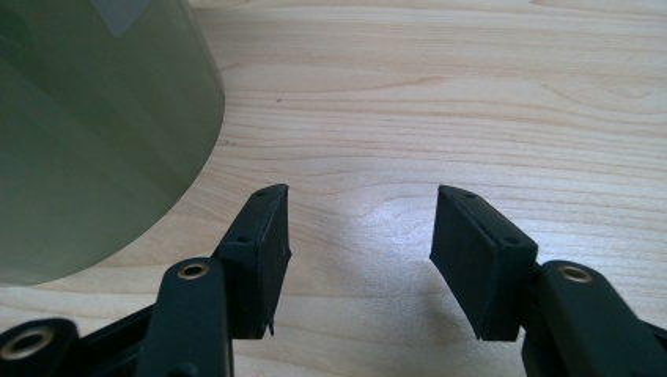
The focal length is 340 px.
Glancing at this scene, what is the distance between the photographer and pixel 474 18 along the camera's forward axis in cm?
18.5

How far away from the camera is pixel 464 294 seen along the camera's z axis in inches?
3.26

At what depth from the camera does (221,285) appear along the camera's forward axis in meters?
0.06

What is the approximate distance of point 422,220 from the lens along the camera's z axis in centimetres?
13.4

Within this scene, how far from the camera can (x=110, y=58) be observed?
0.11m

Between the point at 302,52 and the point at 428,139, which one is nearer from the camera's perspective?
the point at 428,139

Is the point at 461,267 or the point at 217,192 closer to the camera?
the point at 461,267

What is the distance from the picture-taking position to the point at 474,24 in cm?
18.2

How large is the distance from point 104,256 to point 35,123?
7.2cm

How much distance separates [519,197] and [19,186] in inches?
6.76

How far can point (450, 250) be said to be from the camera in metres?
0.09

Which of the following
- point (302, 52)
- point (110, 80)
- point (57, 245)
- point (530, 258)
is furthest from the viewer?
point (302, 52)

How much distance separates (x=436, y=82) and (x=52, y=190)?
6.39 inches

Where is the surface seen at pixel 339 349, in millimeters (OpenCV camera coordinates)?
(2, 55, 117)

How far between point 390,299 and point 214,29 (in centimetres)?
19.7

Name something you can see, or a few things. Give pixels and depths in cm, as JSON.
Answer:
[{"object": "container wall", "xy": [87, 134], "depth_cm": 11.0}]

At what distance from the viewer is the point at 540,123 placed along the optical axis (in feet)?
0.48

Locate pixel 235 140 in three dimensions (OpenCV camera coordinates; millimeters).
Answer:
(-49, -24, 170)
